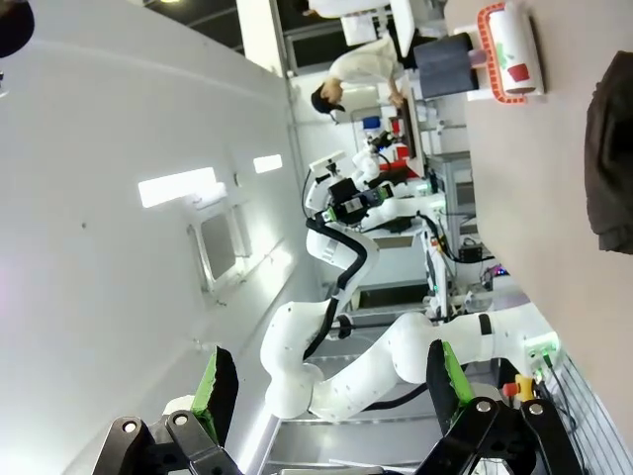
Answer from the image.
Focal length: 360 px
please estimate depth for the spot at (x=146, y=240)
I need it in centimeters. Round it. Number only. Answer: 222
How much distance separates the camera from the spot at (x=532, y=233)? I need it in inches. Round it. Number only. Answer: 20
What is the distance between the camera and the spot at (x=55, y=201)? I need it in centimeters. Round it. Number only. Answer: 149
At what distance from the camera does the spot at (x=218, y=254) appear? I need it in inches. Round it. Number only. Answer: 124
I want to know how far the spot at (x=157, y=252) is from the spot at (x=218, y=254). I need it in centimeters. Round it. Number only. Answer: 85
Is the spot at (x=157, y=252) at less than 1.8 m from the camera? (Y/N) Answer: N
